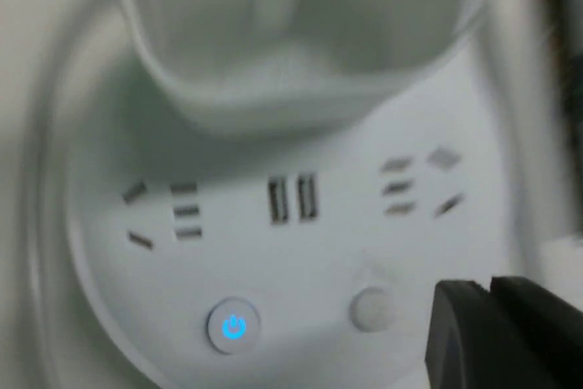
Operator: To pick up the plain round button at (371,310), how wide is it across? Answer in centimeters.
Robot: ~1.4 cm
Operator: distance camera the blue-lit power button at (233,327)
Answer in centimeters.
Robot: ~18.1 cm
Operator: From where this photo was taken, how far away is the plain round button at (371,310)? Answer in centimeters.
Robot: ~18.6 cm
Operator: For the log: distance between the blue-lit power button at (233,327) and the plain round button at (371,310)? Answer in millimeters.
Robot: ~43 mm
